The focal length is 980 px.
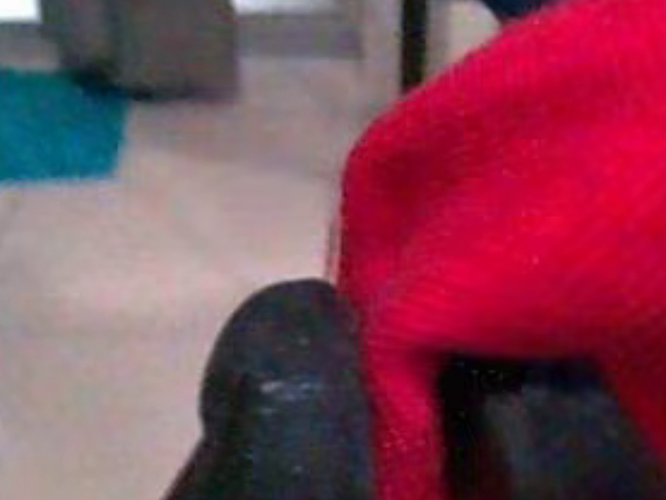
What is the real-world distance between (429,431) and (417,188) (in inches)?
0.75

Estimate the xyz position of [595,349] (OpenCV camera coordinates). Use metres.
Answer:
(0.018, 0.007, 0.069)

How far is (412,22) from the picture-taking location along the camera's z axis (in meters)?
0.750

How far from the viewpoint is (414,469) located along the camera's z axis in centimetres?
7.3

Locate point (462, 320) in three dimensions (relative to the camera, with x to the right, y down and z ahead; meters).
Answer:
(0.009, 0.005, 0.068)

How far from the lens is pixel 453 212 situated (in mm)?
71

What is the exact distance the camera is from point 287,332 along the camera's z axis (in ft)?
0.236

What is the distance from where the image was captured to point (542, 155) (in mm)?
68

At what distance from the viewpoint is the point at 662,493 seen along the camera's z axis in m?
0.061

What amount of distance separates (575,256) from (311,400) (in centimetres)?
2.0

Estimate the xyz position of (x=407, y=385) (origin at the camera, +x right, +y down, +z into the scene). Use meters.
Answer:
(0.005, 0.010, 0.071)

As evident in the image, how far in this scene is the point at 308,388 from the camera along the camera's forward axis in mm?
67

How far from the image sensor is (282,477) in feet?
0.206

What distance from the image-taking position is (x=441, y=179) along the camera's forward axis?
0.076 metres
